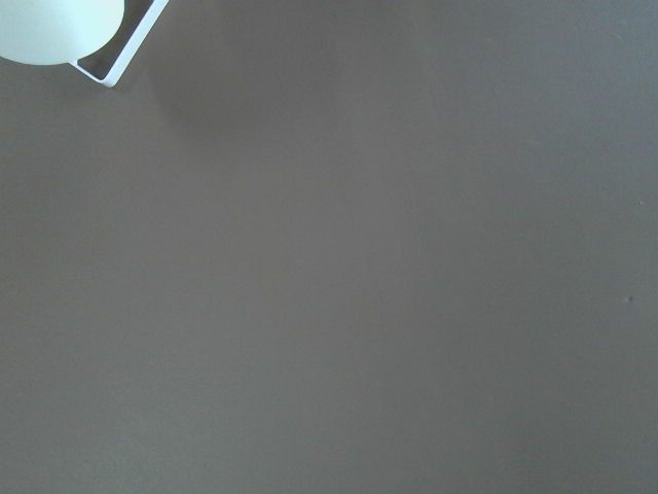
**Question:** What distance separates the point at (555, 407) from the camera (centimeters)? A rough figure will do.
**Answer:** 36 cm

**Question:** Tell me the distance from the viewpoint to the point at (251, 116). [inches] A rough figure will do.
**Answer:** 13 in

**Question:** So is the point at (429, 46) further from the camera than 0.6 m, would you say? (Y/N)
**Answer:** N

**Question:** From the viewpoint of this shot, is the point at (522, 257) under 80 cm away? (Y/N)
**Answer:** Y

